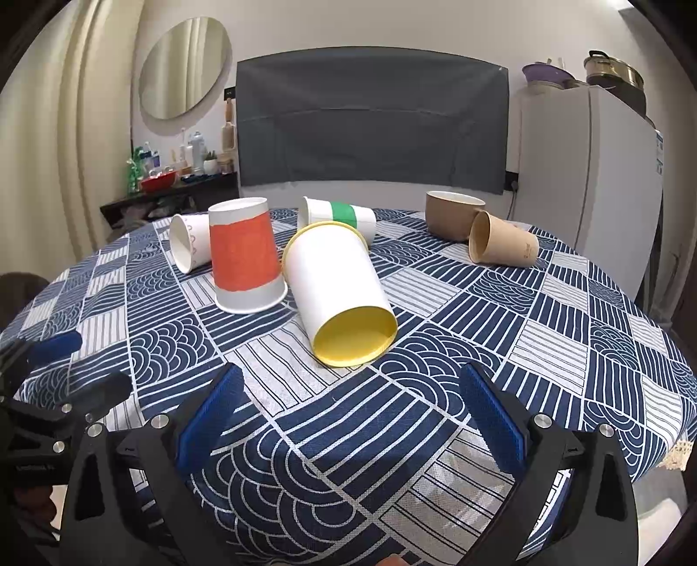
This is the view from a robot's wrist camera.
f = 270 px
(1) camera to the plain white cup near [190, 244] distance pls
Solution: 10.4 in.
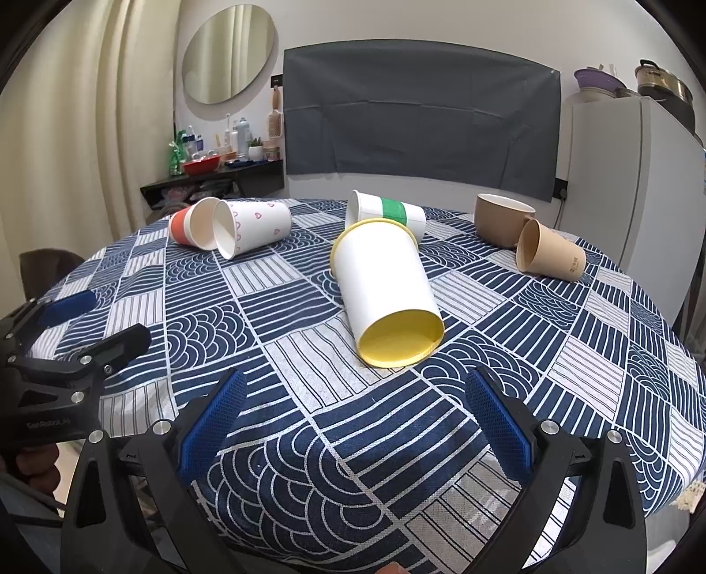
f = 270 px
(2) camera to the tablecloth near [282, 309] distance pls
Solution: 9.0 in.
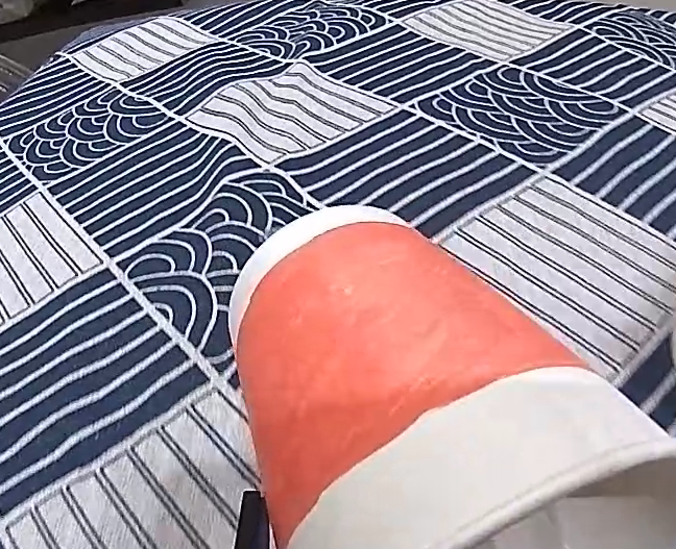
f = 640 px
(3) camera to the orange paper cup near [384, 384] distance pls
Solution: 3.7 in.
